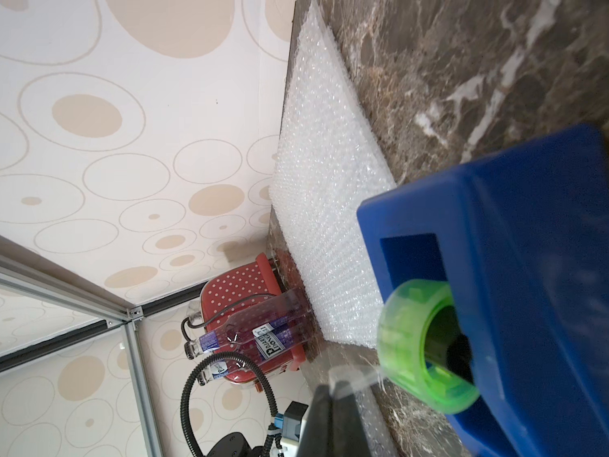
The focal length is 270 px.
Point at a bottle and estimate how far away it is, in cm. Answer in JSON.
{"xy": [279, 310], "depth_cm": 50.0}
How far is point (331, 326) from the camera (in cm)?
40.6
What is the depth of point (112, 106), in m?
0.30
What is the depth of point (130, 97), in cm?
30.2
